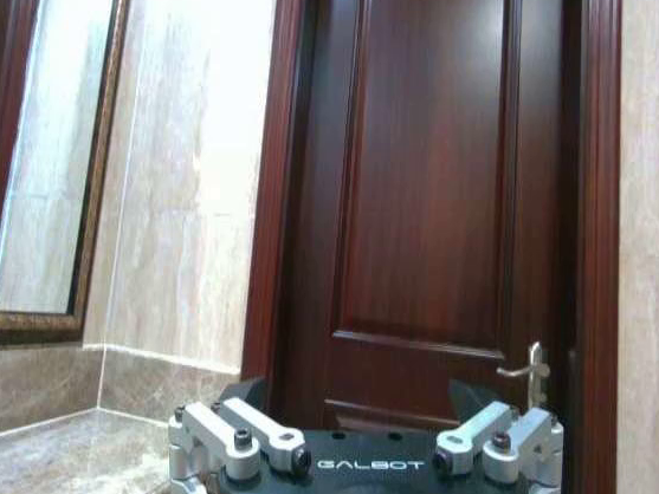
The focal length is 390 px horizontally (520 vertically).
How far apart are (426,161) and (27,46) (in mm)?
1068

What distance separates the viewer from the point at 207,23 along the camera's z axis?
1.073 metres

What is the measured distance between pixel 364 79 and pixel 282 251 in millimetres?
431

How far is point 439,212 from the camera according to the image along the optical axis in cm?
99.0

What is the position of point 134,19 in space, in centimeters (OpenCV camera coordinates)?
(-53.8, -47.2, 108.9)

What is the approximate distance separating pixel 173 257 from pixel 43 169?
0.443 metres

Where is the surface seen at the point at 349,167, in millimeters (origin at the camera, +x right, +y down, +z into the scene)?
(56, -161, 1044)

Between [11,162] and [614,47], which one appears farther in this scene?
[11,162]

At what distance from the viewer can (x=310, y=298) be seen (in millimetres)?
1014

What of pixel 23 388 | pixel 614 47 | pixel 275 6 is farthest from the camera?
pixel 275 6

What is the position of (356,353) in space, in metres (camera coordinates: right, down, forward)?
(0.071, 0.204, 0.978)

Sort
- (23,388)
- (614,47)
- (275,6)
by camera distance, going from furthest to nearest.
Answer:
(275,6)
(614,47)
(23,388)

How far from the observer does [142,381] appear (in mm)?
944

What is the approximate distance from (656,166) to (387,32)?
686 mm

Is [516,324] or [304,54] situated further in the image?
[304,54]

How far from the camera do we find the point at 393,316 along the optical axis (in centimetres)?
97.6

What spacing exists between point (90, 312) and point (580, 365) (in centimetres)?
113.0

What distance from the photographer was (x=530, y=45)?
3.275ft

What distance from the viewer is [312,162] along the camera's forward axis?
1.060 meters

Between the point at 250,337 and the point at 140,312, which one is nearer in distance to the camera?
the point at 250,337

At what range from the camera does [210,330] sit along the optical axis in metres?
0.952

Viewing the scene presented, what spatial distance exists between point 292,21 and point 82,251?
2.162 ft

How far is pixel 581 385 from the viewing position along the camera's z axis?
0.791 metres
